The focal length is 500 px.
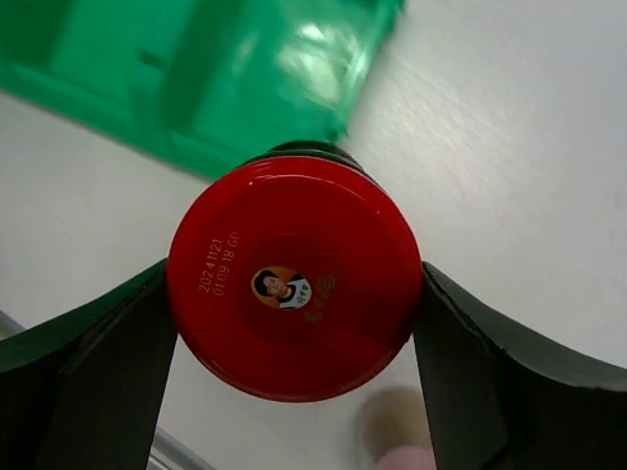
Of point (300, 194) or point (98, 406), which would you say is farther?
point (300, 194)

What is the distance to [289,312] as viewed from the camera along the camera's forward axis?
0.405 feet

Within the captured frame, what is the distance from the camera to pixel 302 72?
1.164ft

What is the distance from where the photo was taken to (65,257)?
38.7cm

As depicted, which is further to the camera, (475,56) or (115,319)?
(475,56)

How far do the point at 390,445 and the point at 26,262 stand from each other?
11.94 inches

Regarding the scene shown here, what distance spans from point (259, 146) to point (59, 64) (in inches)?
6.44

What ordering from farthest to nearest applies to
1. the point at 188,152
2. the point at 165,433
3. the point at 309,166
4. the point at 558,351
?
the point at 165,433 > the point at 188,152 > the point at 309,166 > the point at 558,351

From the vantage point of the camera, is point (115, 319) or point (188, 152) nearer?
point (115, 319)

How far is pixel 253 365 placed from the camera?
0.127m

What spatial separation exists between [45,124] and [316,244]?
1.123ft

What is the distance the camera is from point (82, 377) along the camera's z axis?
0.273 ft

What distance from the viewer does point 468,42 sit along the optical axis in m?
0.344

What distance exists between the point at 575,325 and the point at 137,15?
1.277 ft

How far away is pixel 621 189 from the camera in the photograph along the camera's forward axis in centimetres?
34.4

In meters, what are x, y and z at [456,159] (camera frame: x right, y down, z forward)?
(0.102, -0.054, 0.353)

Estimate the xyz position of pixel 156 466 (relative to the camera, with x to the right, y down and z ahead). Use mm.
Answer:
(-121, 179, 392)

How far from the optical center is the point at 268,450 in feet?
1.266

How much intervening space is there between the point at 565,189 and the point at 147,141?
11.43 inches

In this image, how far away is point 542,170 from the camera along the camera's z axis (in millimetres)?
348

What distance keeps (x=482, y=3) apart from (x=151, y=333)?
0.329 metres

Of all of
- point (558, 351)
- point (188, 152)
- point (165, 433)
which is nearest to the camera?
point (558, 351)

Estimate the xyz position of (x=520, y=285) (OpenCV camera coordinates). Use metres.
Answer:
(0.148, 0.036, 0.356)
